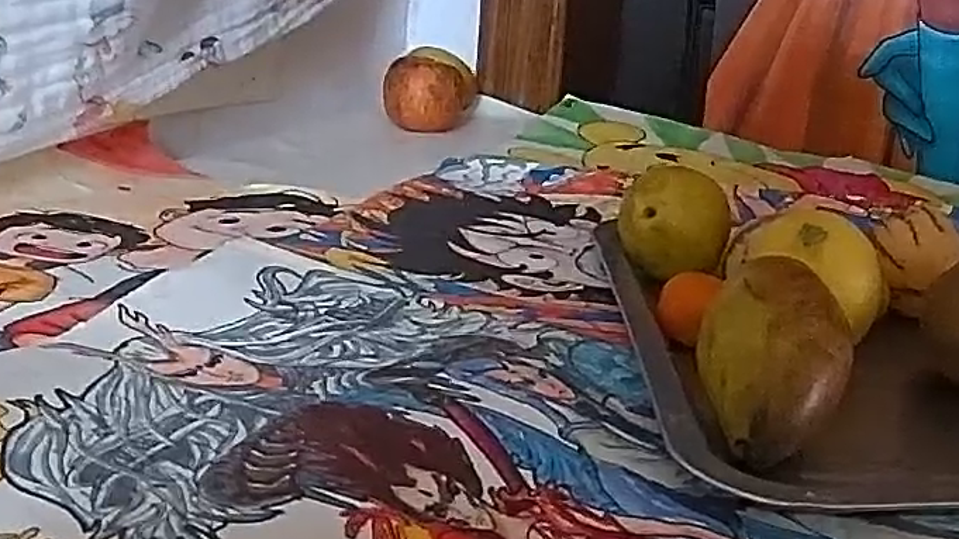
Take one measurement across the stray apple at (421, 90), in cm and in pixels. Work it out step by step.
Physical size ≈ 7.6 cm
Edges: (382, 90), (478, 90)
Apparent size = 478 - 382 = 96 px
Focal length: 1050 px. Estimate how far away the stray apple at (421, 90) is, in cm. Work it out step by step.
Distance = focal length · physical size / apparent size = 1050 · 7.6 / 96 = 83.1 cm
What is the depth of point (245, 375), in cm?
33.4
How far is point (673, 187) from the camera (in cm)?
44.9
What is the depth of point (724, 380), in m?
0.30
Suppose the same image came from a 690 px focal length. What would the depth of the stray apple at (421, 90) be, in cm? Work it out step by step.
Distance = focal length · physical size / apparent size = 690 · 7.6 / 96 = 54.6 cm
